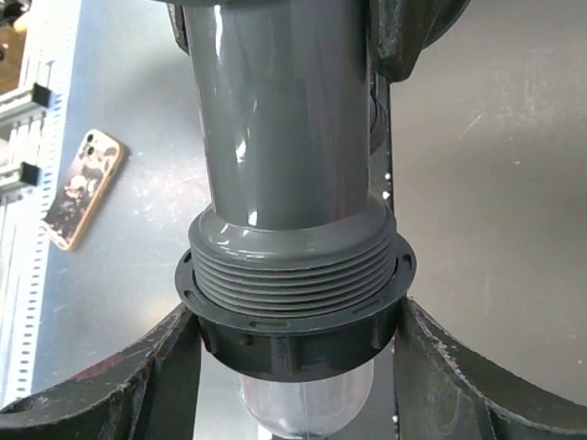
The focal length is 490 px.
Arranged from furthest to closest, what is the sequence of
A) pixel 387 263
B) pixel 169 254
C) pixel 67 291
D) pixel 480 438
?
pixel 67 291, pixel 169 254, pixel 387 263, pixel 480 438

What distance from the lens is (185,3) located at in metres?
0.097

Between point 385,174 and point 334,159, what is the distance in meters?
0.328

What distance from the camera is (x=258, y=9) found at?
0.313 feet

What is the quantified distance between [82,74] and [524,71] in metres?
0.577

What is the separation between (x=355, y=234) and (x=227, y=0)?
57mm

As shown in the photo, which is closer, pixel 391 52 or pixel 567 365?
pixel 391 52

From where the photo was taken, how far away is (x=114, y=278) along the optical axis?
569 millimetres

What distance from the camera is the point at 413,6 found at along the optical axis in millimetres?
101

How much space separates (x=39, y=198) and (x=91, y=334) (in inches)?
9.01

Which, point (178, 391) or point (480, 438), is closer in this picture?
point (480, 438)

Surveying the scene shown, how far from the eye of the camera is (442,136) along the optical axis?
1.352 ft

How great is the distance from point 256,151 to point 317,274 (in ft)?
0.100

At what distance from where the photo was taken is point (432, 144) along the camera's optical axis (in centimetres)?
41.5

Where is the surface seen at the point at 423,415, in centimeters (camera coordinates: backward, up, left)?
(-10.0, -4.2, -2.8)

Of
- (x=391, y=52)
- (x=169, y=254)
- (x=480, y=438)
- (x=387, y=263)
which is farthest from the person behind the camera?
(x=169, y=254)

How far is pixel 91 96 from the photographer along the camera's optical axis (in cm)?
67.7

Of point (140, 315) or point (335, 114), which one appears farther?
point (140, 315)

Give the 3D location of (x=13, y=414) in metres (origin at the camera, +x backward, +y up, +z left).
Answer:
(-0.067, -0.027, 0.039)

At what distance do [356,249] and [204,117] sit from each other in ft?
0.155

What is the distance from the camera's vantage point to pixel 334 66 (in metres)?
0.103

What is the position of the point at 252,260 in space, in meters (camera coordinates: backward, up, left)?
(-0.112, -0.009, 0.009)

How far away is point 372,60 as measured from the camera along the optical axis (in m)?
0.109
